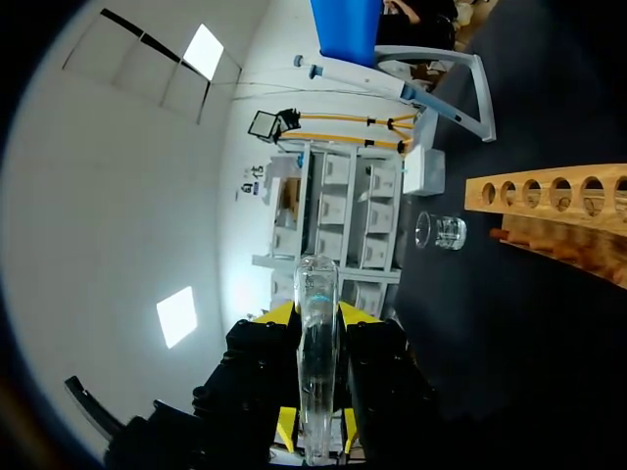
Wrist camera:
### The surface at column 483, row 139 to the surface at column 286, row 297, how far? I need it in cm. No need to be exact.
~205 cm.

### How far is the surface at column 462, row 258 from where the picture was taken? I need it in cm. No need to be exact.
~30 cm.

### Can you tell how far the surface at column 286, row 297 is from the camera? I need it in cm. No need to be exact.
~200 cm.

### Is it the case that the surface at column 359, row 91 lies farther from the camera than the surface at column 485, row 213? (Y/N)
Y.

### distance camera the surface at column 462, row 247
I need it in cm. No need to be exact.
~30 cm.

